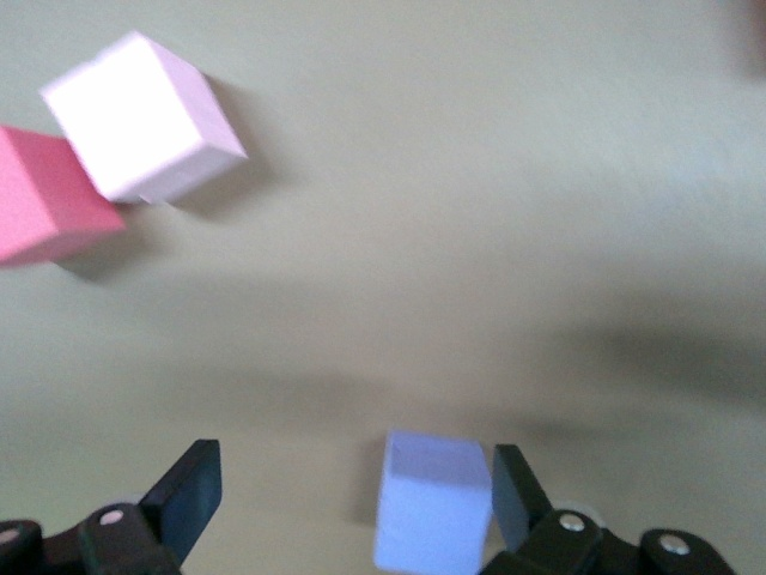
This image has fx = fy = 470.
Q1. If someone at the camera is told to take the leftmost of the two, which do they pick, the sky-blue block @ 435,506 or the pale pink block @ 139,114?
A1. the pale pink block

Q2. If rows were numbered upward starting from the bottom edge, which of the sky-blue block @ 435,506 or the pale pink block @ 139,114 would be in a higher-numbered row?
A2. the pale pink block

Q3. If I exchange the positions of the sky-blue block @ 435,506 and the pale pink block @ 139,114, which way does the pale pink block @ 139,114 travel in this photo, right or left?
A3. right

